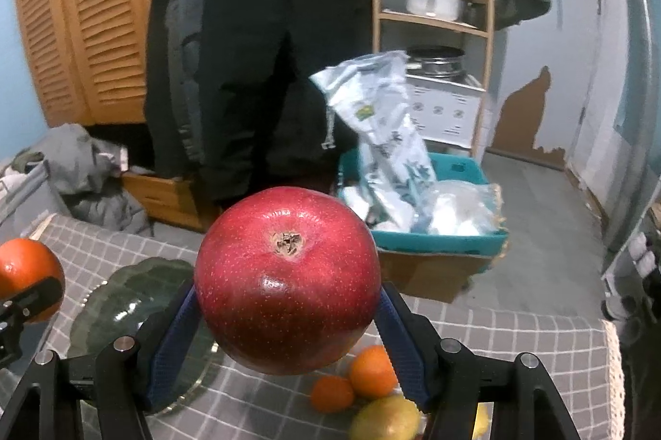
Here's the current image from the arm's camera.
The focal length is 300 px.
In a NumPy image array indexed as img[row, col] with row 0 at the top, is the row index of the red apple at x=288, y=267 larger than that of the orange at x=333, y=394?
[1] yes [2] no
[2] no
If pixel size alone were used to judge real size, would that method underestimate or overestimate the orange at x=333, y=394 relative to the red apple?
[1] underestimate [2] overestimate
[1] underestimate
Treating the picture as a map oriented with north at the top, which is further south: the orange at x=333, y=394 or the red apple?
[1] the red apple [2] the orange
[2] the orange
